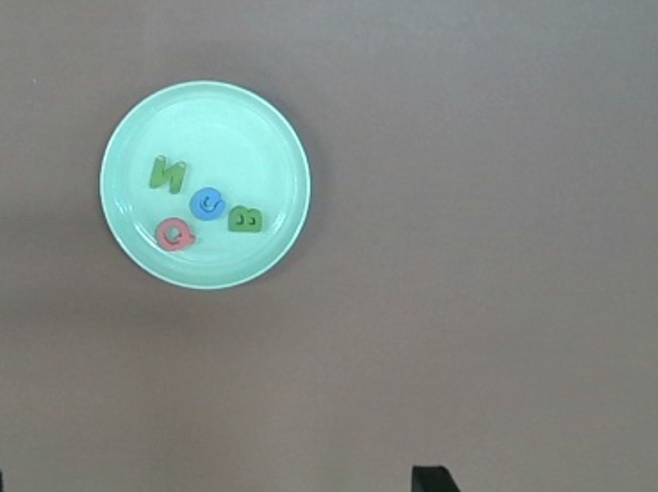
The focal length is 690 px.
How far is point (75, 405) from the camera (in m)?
0.728
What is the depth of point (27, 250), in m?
0.696
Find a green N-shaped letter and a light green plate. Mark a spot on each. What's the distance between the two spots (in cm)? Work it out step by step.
Green N-shaped letter: at (164, 173), depth ≈ 67.3 cm
Light green plate: at (204, 180), depth ≈ 67.4 cm
Difference in the image plane ≈ 3.9 cm
Depth difference = 67.4 - 67.3 = 0.1 cm
Straight-line distance = √(difference in the image plane² + depth difference²) = √(3.9² + 0.1²) = 3.9 cm
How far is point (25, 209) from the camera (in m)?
0.687
